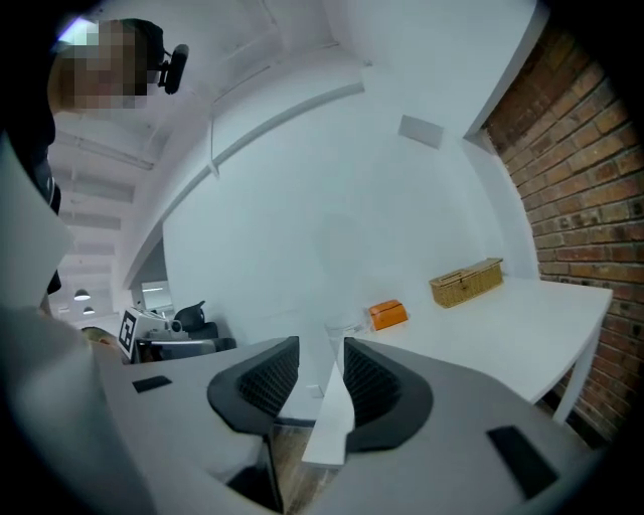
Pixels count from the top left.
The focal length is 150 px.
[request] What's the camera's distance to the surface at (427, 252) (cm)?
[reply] 61.1 centimetres.
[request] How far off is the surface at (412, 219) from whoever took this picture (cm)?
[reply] 62.9 centimetres.
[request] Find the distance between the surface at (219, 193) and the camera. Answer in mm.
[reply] 925 millimetres.
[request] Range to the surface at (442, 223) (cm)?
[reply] 58.9 centimetres.
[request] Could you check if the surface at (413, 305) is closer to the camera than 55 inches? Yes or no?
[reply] Yes.
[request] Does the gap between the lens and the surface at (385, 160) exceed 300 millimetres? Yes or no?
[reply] Yes.
